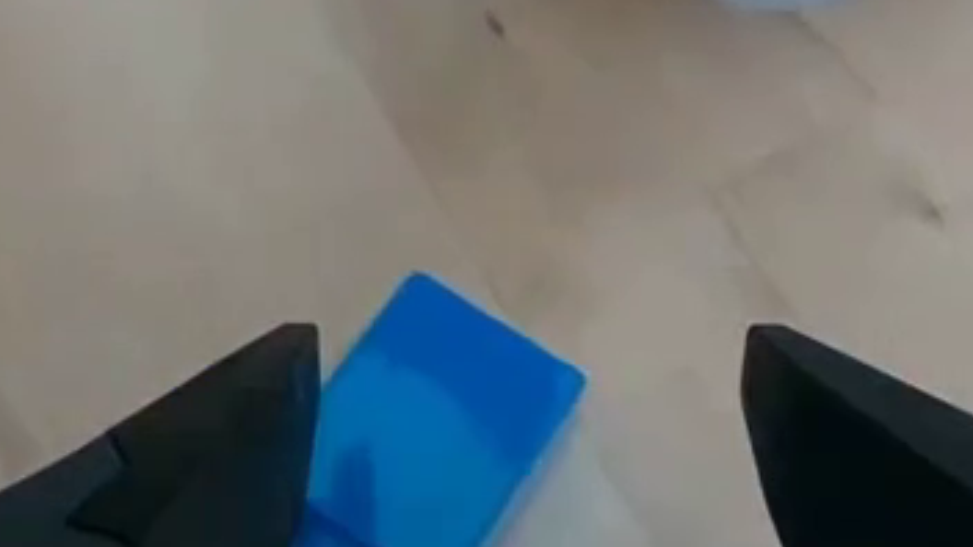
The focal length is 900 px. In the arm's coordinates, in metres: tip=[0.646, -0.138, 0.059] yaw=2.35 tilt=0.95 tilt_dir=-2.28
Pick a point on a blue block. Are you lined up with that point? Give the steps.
Blue block: pixel (451, 396)
Going straight down, the gripper lands at: (539, 425)
Error right in the picture: about -0.012 m
Error up in the picture: about 0.005 m
Picture right, in the arm's axes = (cos(yaw), sin(yaw)) = (cos(2.35), sin(2.35)) = (-0.703, 0.711)
Picture up, in the arm's axes = (-sin(yaw), cos(yaw)) = (-0.711, -0.703)
Move = error right * picture right + error up * picture up = -0.012 * (-0.703, 0.711) + 0.005 * (-0.711, -0.703) = (0.005, -0.012) m
New position = tip + move = (0.646, -0.138) + (0.005, -0.012) = (0.651, -0.150) m
Distance to move = sqrt(0.005^2 + (-0.012)^2) = 0.013 m
Lined up (within 0.02 m)? 0.013 < 0.02, so yes
